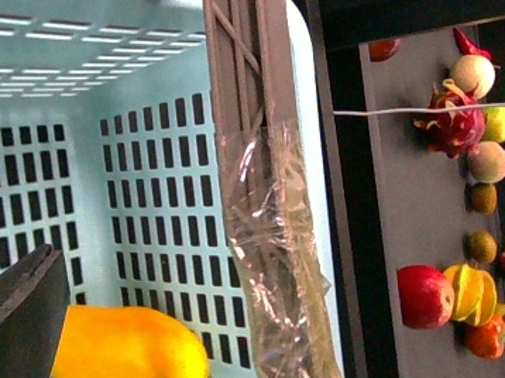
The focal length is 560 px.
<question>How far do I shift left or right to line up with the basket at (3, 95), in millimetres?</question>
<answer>163 left</answer>
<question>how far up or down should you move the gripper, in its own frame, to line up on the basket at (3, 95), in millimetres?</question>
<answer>76 down</answer>
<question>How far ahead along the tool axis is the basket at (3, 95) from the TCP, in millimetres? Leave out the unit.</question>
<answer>260</answer>
